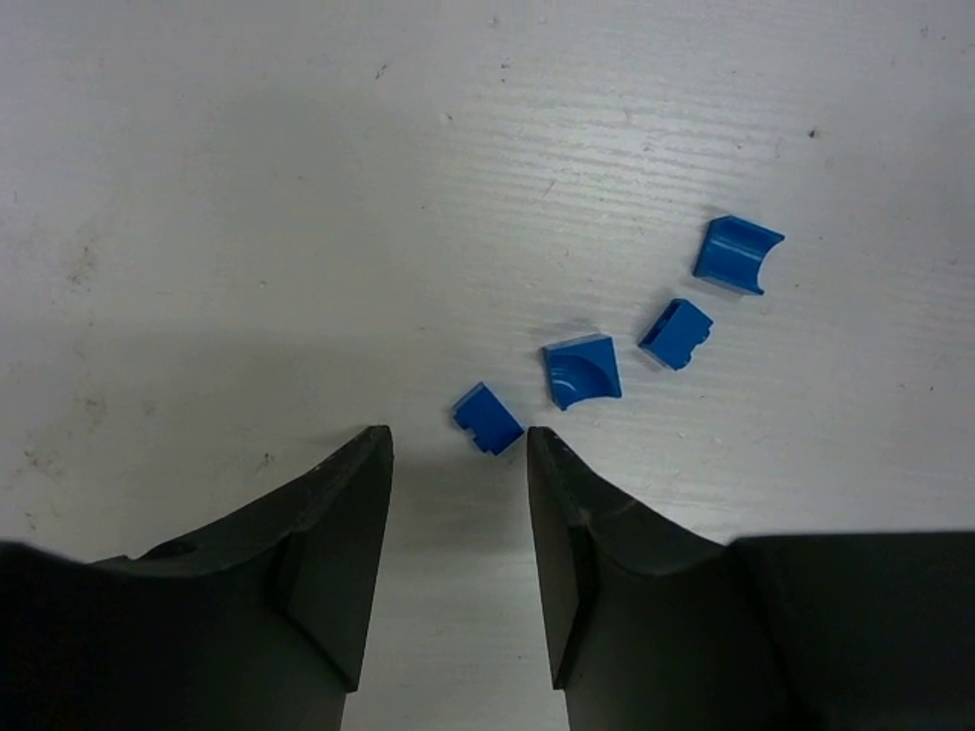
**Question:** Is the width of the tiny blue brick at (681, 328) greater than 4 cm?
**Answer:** No.

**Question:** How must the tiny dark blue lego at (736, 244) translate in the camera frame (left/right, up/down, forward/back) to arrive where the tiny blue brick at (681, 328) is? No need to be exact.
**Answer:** 1 cm left, 2 cm down and 0 cm forward.

